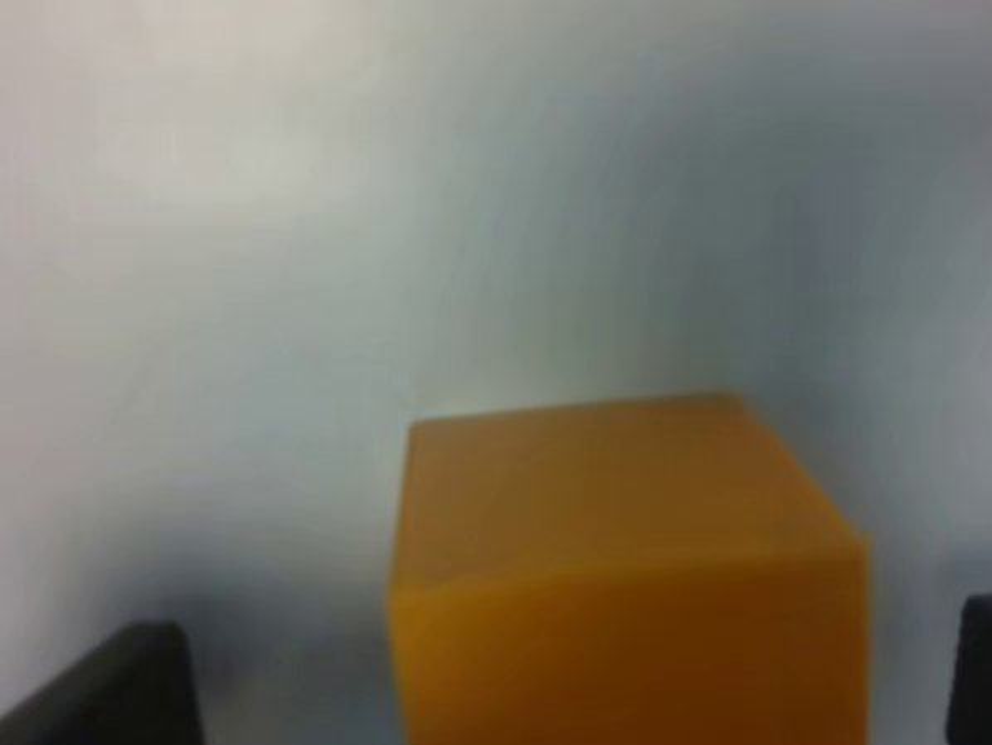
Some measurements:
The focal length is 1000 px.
[request] What's the end-effector-frame vertical offset between the gripper's line and the orange cube? In mm, please. Format: JSON Count down as positive.
[reply] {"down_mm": -22}
